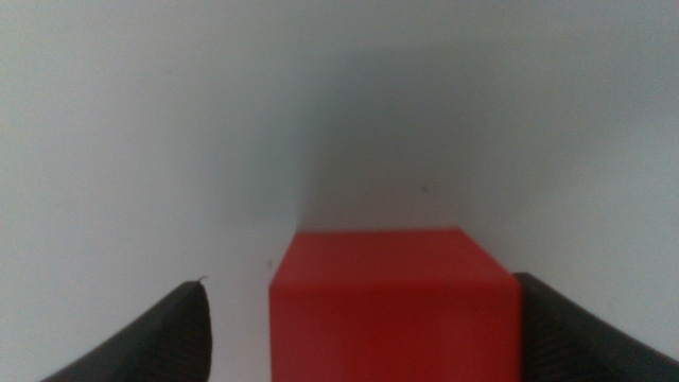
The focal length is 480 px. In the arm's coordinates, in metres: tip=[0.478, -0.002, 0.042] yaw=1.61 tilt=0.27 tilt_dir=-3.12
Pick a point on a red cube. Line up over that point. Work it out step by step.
Red cube: at (392, 308)
Spot straight below the gripper: (359, 308)
Offset right in the picture: about 0.006 m
Offset up in the picture: about 0.006 m
Picture right, in the arm's axes = (cos(yaw), sin(yaw)) = (cos(1.61), sin(1.61)) = (-0.039, 0.999)
Picture up, in the arm's axes = (-sin(yaw), cos(yaw)) = (-0.999, -0.039)
Move = offset right * picture right + offset up * picture up = 0.006 * (-0.039, 0.999) + 0.006 * (-0.999, -0.039) = (-0.006, 0.006) m
Target = tip + move = (0.478, -0.002) + (-0.006, 0.006) = (0.472, 0.004) m
Distance to move = sqrt((-0.006)^2 + 0.006^2) = 0.008 m
Lined up to begin with (within 0.02 m)? 0.008 < 0.02, so yes
